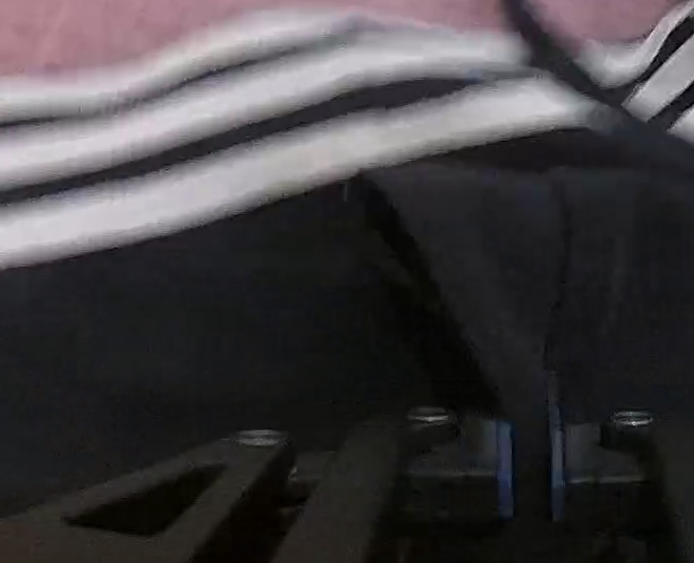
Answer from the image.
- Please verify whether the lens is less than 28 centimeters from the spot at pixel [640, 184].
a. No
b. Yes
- b. Yes
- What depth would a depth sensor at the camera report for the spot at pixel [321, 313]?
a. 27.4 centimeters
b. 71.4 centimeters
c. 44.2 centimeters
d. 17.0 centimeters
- d. 17.0 centimeters
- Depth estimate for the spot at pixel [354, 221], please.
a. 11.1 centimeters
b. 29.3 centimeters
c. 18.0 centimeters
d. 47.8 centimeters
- c. 18.0 centimeters
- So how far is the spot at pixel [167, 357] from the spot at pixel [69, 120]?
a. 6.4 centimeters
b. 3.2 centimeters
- a. 6.4 centimeters
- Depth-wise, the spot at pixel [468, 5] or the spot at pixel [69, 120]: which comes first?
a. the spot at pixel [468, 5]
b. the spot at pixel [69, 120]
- b. the spot at pixel [69, 120]
